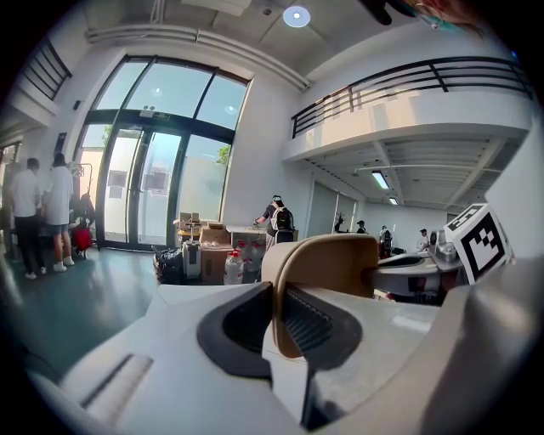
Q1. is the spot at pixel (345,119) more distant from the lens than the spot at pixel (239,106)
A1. No.

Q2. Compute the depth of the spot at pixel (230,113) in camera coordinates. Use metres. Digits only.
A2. 2.25

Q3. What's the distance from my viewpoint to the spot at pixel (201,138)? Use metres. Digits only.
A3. 2.11

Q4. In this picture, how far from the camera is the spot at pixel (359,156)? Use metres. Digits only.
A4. 2.23

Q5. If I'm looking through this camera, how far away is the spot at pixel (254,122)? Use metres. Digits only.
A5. 2.33

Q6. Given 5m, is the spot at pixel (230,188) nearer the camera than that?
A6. Yes.

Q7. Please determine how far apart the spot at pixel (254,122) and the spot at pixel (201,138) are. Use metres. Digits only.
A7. 1.14

